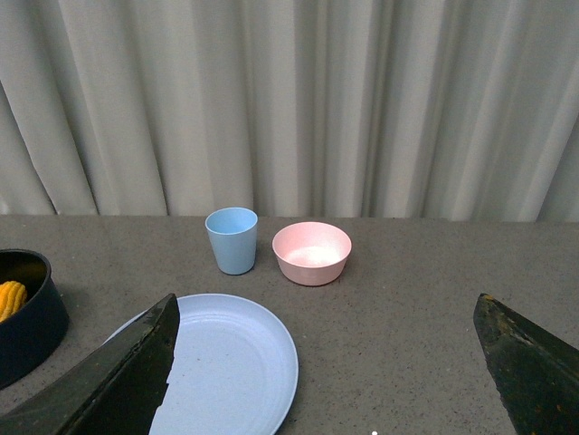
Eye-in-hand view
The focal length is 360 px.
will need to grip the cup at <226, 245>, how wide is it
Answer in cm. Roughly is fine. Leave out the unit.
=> 7
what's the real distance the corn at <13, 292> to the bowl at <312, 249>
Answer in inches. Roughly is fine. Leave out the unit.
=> 17
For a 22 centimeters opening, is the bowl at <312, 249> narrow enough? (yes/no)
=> yes
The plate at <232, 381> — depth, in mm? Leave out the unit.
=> 386
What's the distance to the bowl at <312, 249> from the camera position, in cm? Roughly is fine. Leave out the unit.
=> 60
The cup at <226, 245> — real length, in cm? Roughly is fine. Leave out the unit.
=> 10
